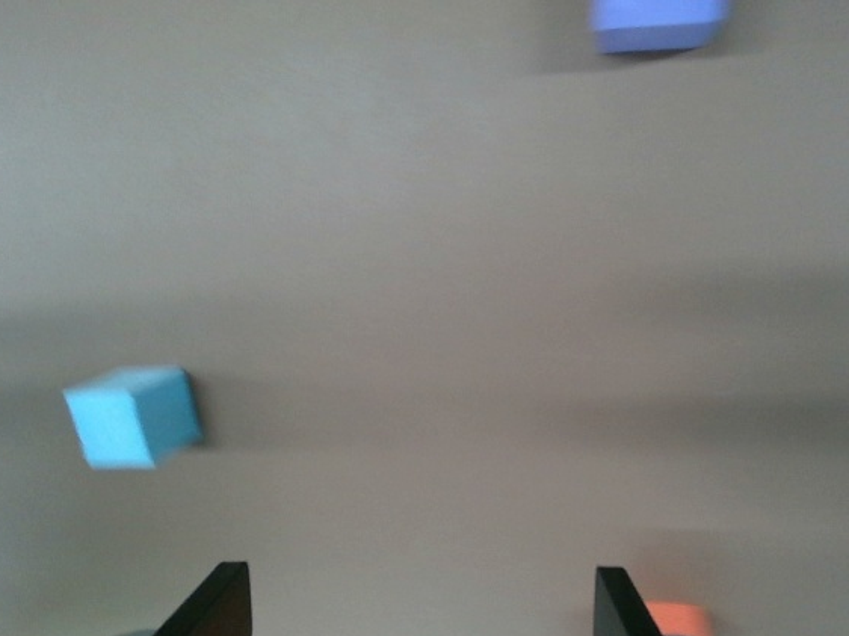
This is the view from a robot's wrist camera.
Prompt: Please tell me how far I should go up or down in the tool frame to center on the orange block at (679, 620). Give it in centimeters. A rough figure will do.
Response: Down by 16 cm

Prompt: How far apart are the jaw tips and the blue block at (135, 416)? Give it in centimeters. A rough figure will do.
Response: About 36 cm

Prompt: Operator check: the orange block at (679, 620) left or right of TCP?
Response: Right

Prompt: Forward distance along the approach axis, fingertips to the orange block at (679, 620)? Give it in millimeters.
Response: About 254 mm

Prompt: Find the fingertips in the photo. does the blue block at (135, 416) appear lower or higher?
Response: Higher

